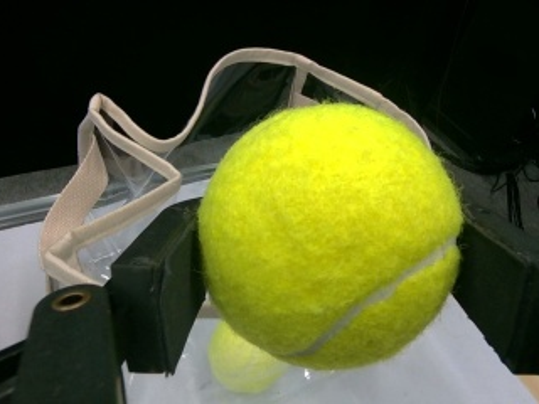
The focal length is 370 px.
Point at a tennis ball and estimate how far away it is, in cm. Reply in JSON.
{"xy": [330, 214], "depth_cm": 7.0}
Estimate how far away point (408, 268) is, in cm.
7.4
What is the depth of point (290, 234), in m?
0.07
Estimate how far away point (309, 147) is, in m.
0.08
